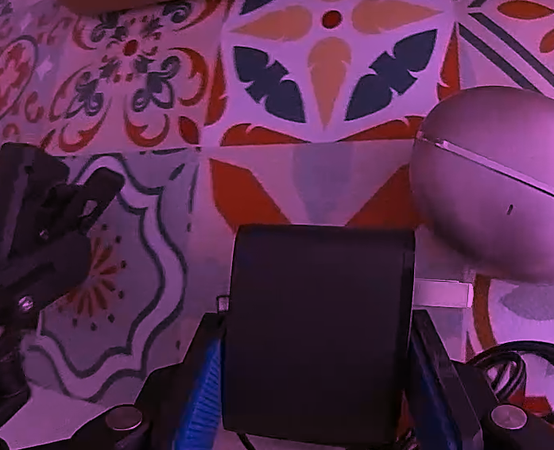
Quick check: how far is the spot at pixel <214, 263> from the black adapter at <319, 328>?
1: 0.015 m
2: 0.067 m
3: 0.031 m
2
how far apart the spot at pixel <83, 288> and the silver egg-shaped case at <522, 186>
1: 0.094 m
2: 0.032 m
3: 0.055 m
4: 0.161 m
4
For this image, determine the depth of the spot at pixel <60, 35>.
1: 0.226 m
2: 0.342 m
1
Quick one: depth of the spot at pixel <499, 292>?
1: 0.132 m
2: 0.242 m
1
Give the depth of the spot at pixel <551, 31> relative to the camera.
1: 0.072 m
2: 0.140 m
2
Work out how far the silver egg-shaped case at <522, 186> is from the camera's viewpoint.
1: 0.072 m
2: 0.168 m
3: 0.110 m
3
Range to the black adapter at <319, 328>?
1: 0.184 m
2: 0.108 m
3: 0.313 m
2
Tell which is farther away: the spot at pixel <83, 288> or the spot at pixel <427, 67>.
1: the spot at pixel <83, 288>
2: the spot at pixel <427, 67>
1
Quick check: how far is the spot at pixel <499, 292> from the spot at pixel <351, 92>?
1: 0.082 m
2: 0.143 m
1
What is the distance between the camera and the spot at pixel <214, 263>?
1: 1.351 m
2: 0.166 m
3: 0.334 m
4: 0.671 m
2
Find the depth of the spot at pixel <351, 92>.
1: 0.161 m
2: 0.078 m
1
